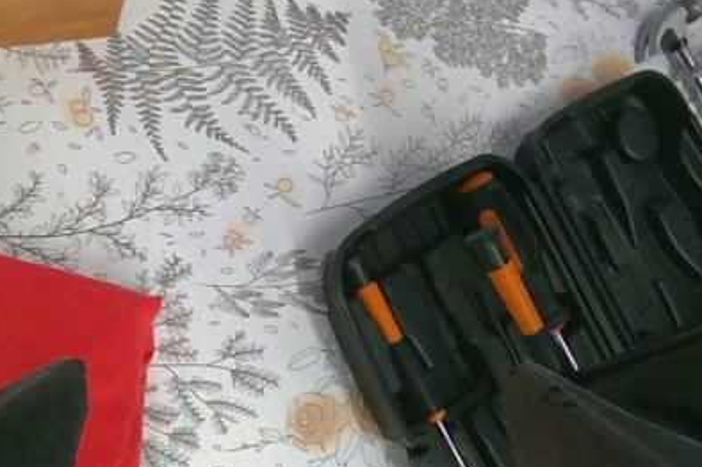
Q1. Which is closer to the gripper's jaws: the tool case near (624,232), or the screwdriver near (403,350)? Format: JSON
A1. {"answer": "screwdriver"}

